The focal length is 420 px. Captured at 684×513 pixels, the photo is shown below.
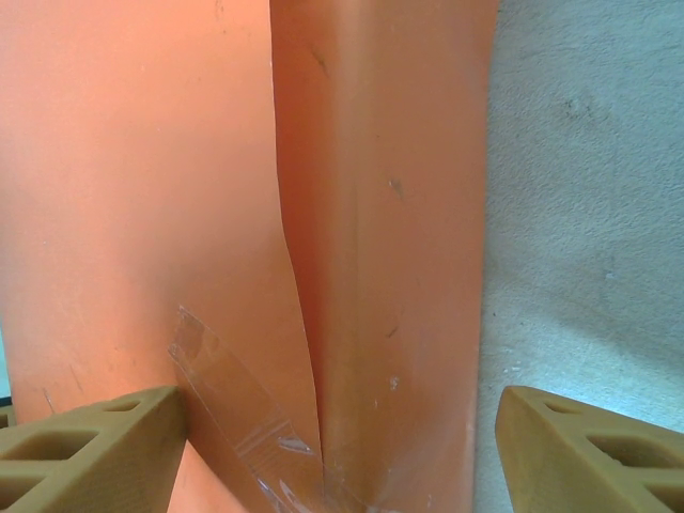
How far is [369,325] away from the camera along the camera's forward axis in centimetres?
6.5

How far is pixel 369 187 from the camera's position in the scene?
6.3cm

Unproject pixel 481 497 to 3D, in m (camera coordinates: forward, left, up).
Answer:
(0.134, -0.045, -0.078)

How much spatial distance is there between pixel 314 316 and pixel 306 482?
1.18 inches

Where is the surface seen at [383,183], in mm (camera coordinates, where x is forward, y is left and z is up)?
(66, -7, 11)

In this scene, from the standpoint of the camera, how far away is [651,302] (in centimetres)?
10.1

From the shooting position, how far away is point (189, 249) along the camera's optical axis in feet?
0.264

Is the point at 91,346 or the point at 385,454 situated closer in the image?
the point at 385,454

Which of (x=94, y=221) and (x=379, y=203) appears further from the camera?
(x=94, y=221)

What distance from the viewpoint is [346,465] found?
0.218 ft

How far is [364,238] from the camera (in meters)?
0.063

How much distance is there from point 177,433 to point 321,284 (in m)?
0.054

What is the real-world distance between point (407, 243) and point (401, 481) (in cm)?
4.4

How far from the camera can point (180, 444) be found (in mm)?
92

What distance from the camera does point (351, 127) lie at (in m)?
0.060

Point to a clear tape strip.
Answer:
[230, 390]

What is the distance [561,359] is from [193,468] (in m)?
0.097
